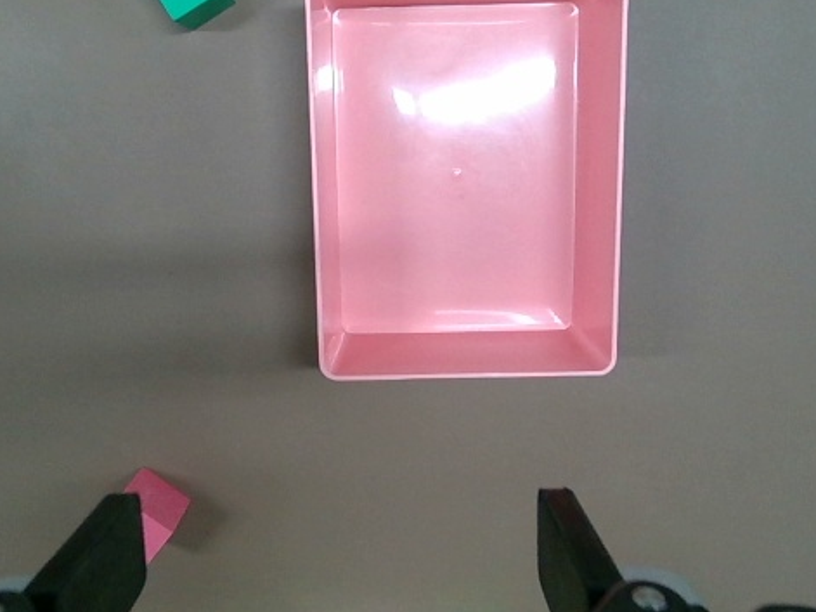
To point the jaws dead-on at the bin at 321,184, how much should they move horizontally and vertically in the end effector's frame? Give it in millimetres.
It's 37 millimetres left and 73 millimetres up.

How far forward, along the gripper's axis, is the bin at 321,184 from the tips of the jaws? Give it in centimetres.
About 39.4 centimetres along the axis.

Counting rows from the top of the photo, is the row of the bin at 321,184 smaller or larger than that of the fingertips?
The row number is smaller for the bin at 321,184.

